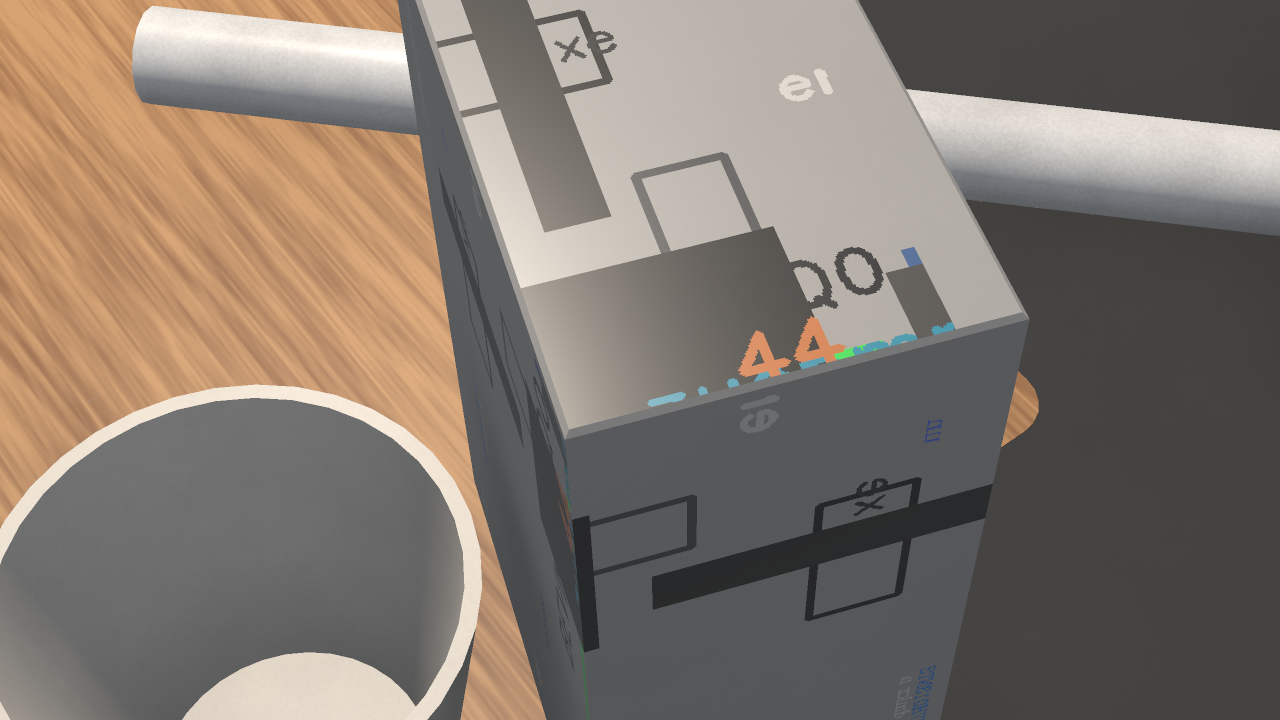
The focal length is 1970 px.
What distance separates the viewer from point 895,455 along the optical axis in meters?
0.271

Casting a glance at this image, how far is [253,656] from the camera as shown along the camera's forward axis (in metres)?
0.406

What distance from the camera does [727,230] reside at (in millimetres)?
264

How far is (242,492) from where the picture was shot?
375 millimetres

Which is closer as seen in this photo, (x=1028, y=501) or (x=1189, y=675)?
(x=1189, y=675)

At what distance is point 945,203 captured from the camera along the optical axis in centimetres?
26.6

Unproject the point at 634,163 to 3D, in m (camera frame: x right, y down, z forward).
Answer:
(-0.001, -0.027, 0.271)

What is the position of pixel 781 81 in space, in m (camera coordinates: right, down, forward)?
(0.020, -0.040, 0.280)

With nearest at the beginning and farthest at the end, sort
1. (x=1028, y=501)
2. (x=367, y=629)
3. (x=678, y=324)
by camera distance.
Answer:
(x=678, y=324) < (x=367, y=629) < (x=1028, y=501)

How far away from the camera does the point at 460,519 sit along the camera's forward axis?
0.342 metres

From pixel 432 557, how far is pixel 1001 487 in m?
0.139

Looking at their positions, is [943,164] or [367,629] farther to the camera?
[367,629]

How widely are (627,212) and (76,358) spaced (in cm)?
23.5

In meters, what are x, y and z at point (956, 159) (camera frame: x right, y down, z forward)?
(0.075, -0.047, 0.466)

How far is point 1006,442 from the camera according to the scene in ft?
1.449

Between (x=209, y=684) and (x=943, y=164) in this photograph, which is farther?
(x=209, y=684)

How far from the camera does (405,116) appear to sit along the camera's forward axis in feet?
1.592

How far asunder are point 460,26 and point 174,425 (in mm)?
110

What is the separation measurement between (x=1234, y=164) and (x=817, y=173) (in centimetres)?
22.1

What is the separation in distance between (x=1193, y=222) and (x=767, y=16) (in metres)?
0.212

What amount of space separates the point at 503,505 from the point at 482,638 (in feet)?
0.177

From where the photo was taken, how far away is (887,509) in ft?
0.927

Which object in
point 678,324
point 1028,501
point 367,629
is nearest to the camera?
point 678,324
